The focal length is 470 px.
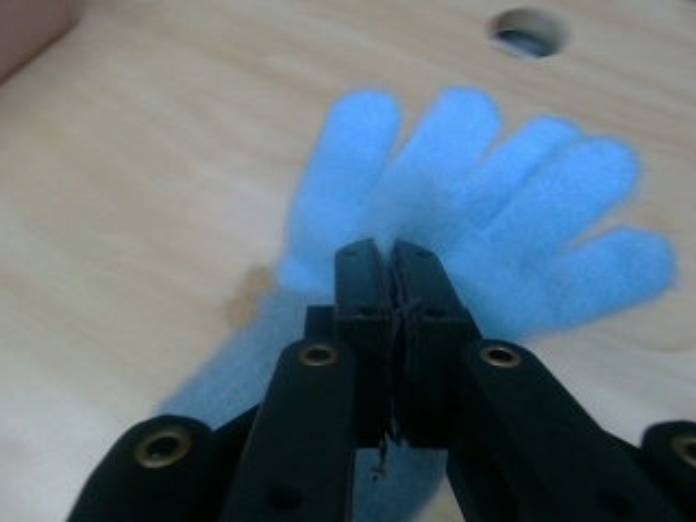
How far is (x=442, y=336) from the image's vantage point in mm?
78

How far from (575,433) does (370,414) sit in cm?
3.4

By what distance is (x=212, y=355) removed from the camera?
0.223 metres

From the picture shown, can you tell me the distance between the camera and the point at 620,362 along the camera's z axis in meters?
0.221

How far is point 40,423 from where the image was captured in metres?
0.208

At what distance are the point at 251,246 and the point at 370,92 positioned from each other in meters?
0.126

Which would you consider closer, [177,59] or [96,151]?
[96,151]

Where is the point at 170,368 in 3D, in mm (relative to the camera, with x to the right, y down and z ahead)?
(-83, 51, 220)

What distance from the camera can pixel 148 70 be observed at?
1.007ft

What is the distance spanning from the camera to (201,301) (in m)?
0.235

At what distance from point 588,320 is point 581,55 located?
18.5cm

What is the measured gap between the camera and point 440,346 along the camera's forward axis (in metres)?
0.078

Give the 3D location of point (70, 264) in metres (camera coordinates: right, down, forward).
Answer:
(-0.146, 0.002, 0.244)

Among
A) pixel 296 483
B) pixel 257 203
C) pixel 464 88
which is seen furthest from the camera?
pixel 464 88

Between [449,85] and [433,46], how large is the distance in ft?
0.121

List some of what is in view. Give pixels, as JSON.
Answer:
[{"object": "blue glove", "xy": [483, 205]}]

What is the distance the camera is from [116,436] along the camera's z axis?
0.677ft

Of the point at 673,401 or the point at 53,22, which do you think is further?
the point at 53,22
